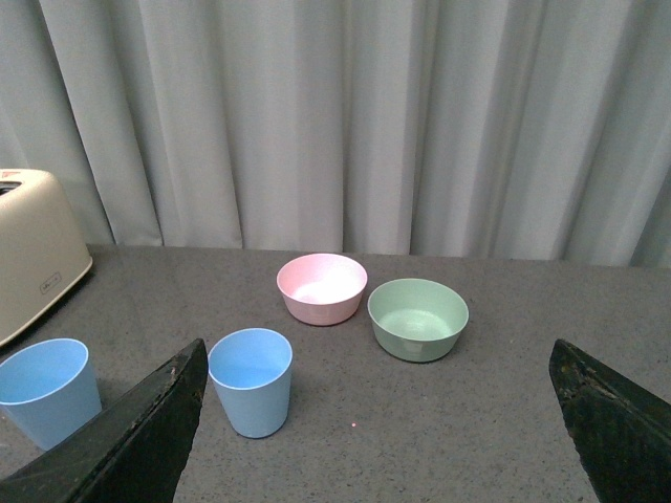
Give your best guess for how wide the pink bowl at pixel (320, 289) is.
Approximately 11.0 centimeters.
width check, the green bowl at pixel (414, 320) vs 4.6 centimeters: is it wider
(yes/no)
Yes.
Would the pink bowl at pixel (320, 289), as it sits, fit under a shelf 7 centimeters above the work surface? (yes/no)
Yes.
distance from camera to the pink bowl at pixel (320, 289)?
60.0 centimeters or so.
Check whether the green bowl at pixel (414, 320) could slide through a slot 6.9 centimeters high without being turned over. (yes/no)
Yes.
